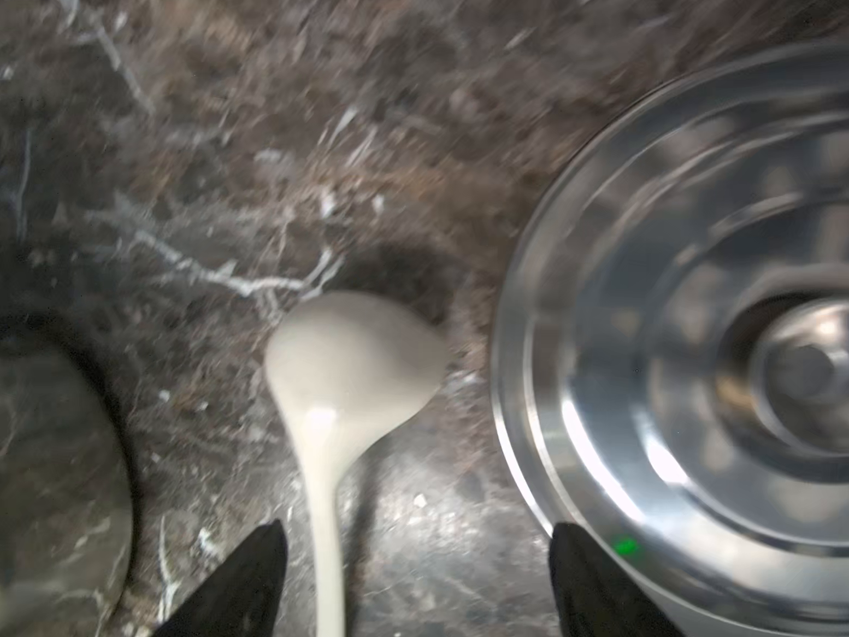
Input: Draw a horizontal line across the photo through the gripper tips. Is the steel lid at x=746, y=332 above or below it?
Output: above
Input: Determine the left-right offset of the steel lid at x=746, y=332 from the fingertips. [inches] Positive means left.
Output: -5.6
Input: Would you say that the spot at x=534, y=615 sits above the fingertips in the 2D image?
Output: no
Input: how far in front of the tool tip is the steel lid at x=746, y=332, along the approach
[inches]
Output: 3.1
